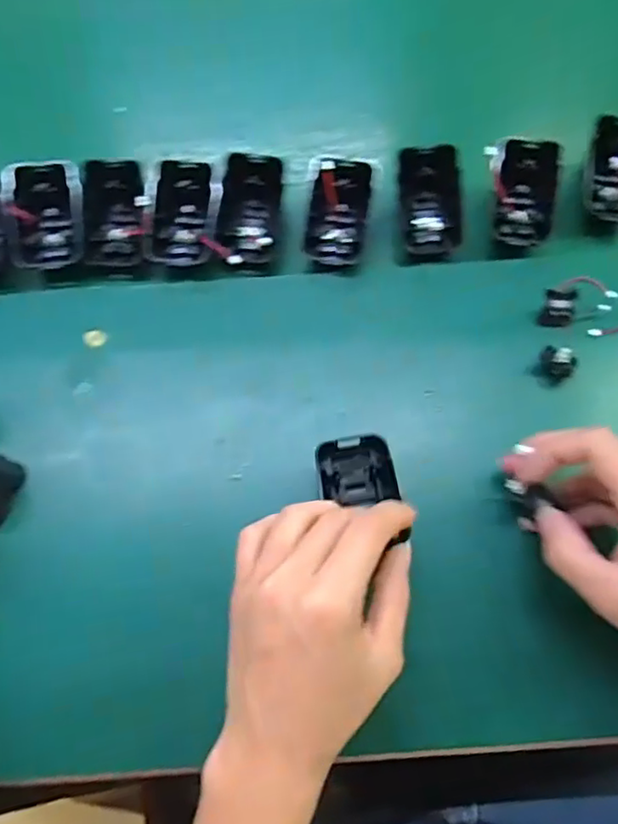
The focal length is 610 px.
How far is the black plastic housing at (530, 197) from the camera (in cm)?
42.3
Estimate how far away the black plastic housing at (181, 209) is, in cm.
41.8
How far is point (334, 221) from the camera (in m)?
0.398
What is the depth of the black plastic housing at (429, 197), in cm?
42.4
